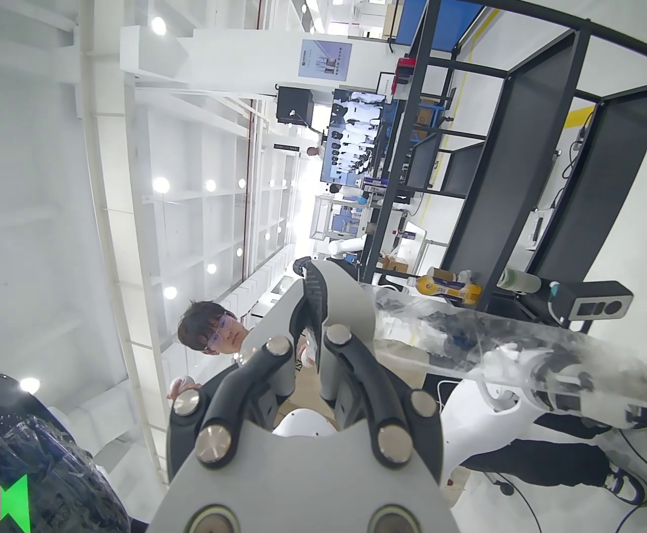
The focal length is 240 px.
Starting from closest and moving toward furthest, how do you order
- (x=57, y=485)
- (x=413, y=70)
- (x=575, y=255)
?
(x=57, y=485), (x=413, y=70), (x=575, y=255)

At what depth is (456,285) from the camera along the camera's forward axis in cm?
69.0

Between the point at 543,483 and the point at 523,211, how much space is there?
2.638 ft

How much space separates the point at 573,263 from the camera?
74.6 centimetres

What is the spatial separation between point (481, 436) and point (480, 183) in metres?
0.766

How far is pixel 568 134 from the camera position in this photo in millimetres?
1204

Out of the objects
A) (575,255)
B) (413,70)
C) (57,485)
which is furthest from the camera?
(575,255)

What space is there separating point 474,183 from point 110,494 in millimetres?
1087

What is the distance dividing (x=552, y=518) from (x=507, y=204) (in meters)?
1.260

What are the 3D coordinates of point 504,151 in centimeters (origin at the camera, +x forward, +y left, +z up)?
(69.8, -56.8, 36.5)

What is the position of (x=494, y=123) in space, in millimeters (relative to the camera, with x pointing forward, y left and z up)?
(759, -591, 493)

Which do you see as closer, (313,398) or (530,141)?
(530,141)

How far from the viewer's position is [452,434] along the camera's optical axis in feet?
1.403

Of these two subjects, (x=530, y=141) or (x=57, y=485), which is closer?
(x=57, y=485)

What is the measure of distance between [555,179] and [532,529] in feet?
5.524

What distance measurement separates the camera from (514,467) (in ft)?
2.251

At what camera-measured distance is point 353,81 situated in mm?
2974

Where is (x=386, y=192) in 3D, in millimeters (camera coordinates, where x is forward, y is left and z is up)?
(614, -178, 197)

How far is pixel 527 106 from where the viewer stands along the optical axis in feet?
2.005

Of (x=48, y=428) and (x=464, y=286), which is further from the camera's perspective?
(x=464, y=286)

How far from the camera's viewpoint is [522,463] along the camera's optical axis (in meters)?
0.685

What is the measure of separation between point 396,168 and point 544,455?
965mm

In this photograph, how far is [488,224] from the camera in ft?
2.342
